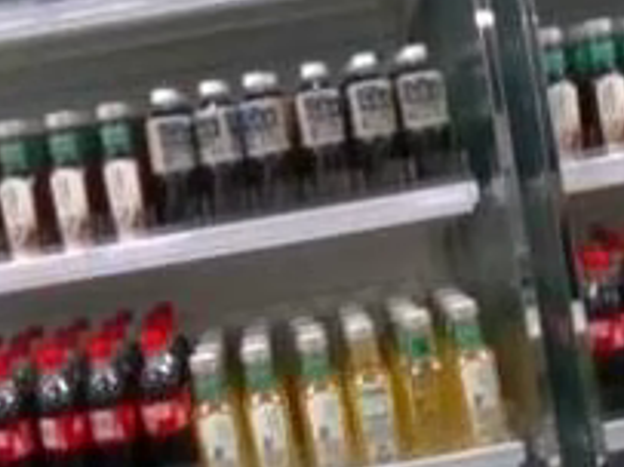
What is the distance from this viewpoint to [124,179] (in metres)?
1.331

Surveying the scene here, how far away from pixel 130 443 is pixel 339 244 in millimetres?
478

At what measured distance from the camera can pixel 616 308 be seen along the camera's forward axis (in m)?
1.382

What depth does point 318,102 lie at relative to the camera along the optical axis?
1.363 metres

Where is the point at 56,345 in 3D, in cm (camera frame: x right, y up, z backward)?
(-34.6, -15.2, -136.6)

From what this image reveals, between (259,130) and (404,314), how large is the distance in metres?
0.319

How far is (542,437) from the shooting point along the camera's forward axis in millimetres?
1291

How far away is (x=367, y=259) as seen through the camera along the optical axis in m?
1.625

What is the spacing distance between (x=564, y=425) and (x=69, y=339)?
2.247ft

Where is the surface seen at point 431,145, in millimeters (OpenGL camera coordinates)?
(163, 119, -1385)

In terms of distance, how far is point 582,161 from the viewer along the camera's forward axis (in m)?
1.371

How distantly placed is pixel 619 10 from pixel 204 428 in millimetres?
931

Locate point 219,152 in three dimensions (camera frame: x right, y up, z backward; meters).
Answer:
(-0.123, 0.107, -1.351)

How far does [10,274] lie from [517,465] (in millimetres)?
711

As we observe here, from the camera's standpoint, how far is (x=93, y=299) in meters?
1.587

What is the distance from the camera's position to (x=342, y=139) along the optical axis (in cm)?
137.1

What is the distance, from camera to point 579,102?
4.610 ft
